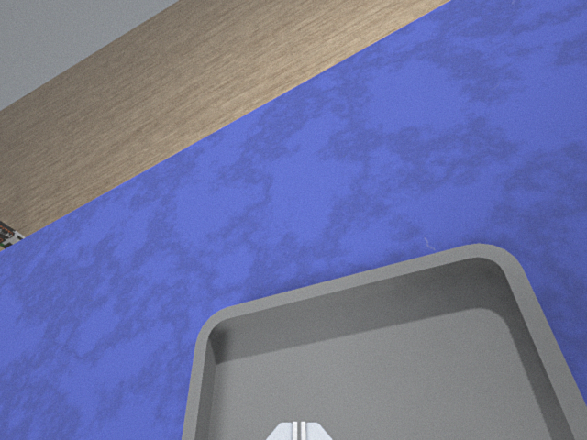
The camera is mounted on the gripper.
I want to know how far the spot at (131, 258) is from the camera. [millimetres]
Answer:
Roughly 276 millimeters.
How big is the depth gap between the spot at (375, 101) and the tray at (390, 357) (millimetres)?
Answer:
About 108 millimeters.
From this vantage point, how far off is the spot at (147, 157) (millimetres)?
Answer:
2321 millimeters from the camera.
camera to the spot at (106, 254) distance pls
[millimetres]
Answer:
Somewhere near 291 millimeters.
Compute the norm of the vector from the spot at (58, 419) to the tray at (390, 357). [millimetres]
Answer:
176 millimeters
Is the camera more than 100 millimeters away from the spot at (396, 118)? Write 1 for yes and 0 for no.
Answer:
1
